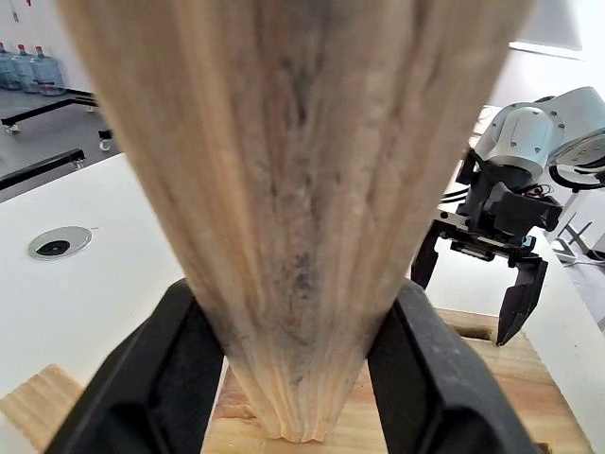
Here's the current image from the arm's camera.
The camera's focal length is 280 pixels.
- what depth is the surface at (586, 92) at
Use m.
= 0.249
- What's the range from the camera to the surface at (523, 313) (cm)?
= 21.9
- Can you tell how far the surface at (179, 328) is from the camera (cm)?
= 5.9
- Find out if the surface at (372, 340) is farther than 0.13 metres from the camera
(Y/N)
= N
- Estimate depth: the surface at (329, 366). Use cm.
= 7.8
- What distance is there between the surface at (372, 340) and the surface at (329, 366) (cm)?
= 1.4
